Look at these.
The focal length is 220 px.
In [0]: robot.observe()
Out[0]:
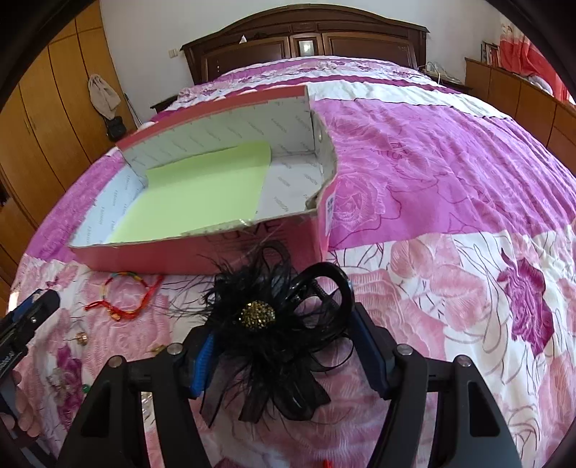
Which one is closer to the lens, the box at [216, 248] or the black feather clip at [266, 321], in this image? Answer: the black feather clip
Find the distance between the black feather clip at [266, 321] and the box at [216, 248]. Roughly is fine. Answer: 59 mm
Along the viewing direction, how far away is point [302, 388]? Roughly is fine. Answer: 84 mm
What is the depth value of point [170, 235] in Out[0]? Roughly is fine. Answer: 191 mm
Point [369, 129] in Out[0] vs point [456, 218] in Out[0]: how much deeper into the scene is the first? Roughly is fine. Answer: 94 mm
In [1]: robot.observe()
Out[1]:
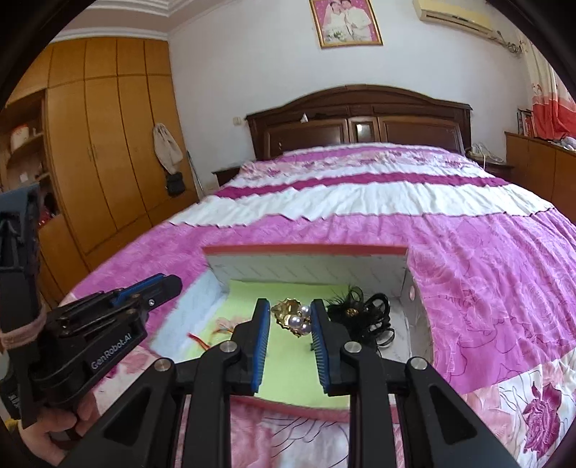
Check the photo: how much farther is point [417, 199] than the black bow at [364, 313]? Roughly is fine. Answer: 331 mm
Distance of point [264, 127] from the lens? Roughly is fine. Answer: 1788 mm
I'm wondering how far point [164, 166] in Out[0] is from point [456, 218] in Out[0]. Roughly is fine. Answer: 345 mm
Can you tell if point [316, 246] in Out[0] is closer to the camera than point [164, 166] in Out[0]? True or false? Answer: true
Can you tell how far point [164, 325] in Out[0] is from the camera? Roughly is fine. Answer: 135 mm
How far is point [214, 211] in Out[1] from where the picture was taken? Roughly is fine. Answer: 733 mm
